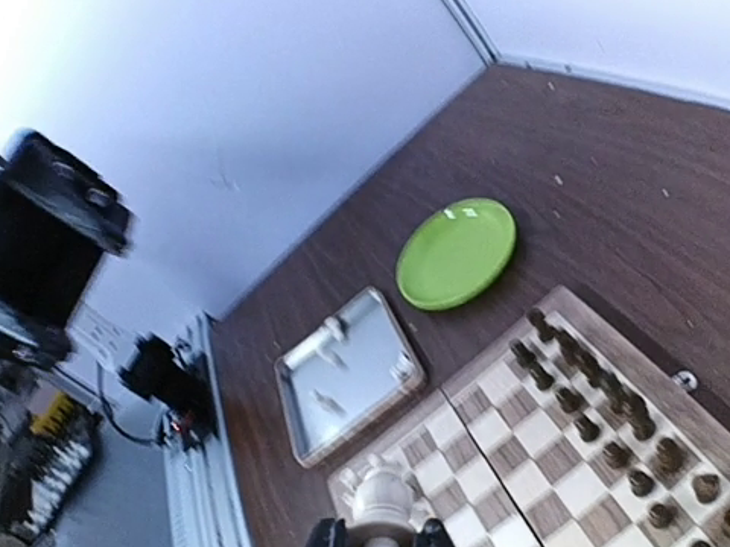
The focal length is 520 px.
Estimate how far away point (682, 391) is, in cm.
31.1
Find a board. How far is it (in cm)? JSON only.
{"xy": [558, 544], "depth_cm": 29.7}
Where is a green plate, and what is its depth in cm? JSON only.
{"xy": [461, 248], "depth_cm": 58.8}
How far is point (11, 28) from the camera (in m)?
0.611
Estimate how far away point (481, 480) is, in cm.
36.7
